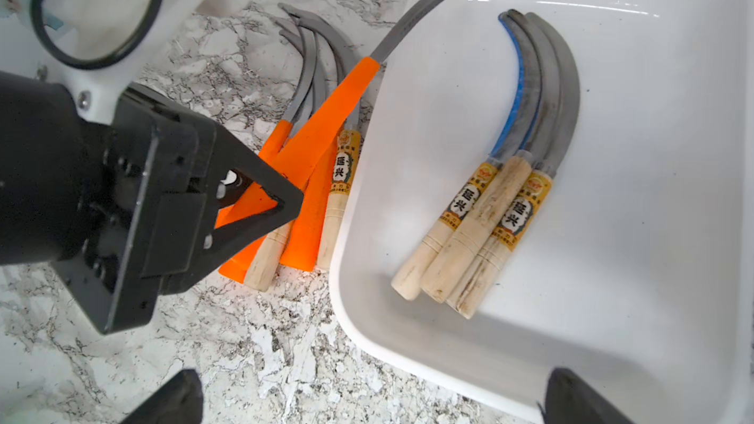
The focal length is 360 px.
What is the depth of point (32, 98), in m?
0.09
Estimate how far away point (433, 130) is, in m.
0.35
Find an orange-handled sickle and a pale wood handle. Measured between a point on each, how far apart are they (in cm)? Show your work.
Orange-handled sickle: at (295, 160), depth ~ 19.5 cm
Pale wood handle: at (444, 273), depth ~ 27.2 cm
Gap in the image plane ~ 12.4 cm
Depth gap = 27.2 - 19.5 = 7.7 cm
Total distance = sqrt(gap in the image plane**2 + depth gap**2) = sqrt(12.4**2 + 7.7**2) = 14.6 cm
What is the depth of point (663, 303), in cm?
26.6
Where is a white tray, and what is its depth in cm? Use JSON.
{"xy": [621, 297], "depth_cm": 27.4}
